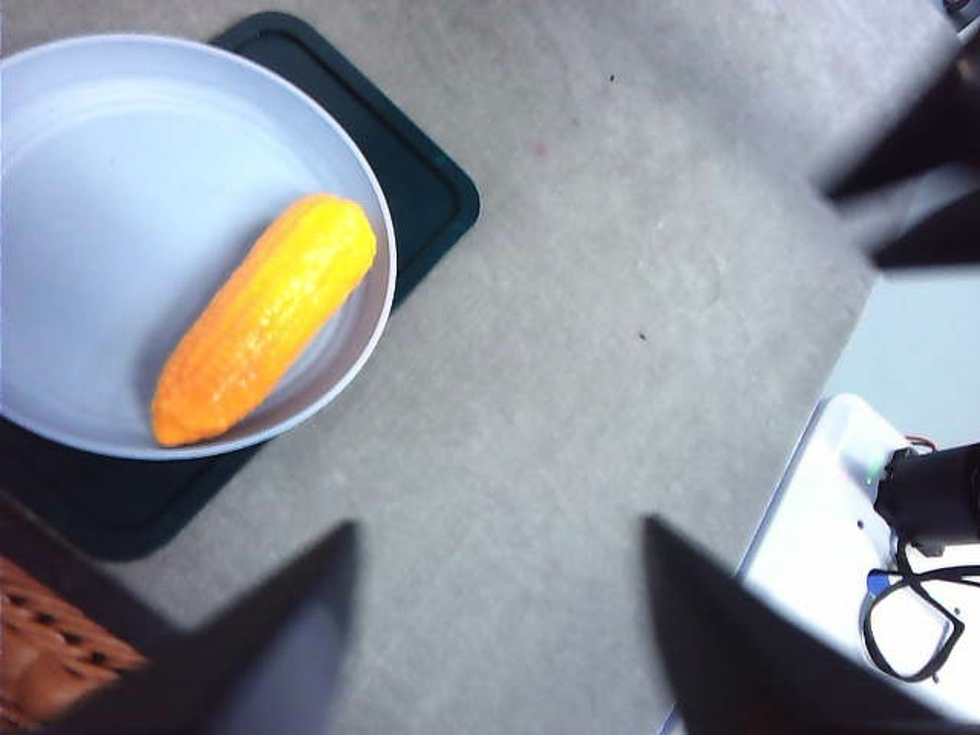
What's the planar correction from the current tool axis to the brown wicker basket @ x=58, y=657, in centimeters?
left: 14.8; down: 10.0
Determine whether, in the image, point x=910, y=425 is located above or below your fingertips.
above
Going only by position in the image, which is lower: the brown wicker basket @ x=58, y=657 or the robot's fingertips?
the brown wicker basket @ x=58, y=657
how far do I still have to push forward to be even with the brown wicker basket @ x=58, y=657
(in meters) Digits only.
0.078
